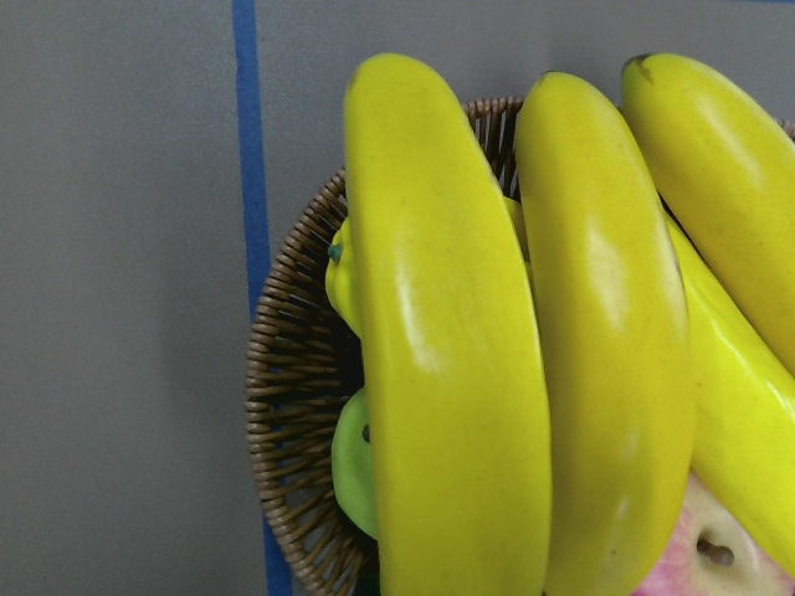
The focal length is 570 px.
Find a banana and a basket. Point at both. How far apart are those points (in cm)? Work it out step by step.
Banana: pixel (451, 509), depth ≈ 12.1 cm
Basket: pixel (304, 354), depth ≈ 22.2 cm
Offset in the image plane ≈ 5.2 cm
Depth offset = 22.2 - 12.1 = 10.1 cm
Straight-line distance = √(offset in the image plane² + depth offset²) = √(5.2² + 10.1²) = 11.4 cm
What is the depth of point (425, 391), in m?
0.122
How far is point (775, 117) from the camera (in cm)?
30.5
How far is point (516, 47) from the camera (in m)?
0.281
